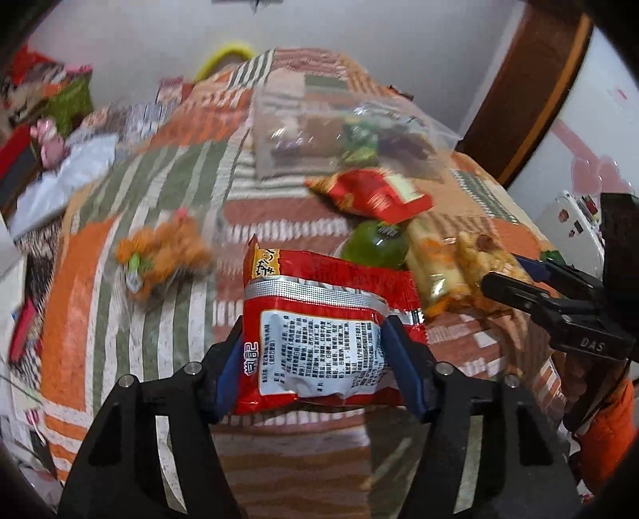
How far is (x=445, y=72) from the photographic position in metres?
1.373

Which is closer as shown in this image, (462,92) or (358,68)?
(358,68)

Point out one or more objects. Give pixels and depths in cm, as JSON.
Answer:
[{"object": "patchwork bedspread", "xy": [168, 192], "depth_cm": 20.6}, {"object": "orange snack", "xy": [164, 256], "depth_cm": 14.0}, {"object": "red snack packet", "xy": [320, 319], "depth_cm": 10.5}]

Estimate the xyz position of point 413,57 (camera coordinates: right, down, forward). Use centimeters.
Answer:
(68.2, -147.7, 125.5)

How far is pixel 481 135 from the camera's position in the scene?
171.6cm

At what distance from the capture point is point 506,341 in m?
0.140

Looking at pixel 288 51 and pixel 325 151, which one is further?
pixel 288 51

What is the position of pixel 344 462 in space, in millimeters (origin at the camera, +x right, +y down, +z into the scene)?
(13, 107, 95)

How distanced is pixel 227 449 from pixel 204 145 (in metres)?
0.309

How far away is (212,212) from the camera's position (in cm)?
20.1

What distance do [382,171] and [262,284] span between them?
0.146m

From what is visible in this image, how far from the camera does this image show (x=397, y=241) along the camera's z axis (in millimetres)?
157

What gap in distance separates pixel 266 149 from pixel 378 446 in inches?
10.00

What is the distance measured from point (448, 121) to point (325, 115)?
2371 mm

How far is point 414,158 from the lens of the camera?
0.275 m

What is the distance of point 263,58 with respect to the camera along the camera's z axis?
49.6cm

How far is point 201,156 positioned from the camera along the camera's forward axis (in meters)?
0.249

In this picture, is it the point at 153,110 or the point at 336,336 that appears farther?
the point at 153,110
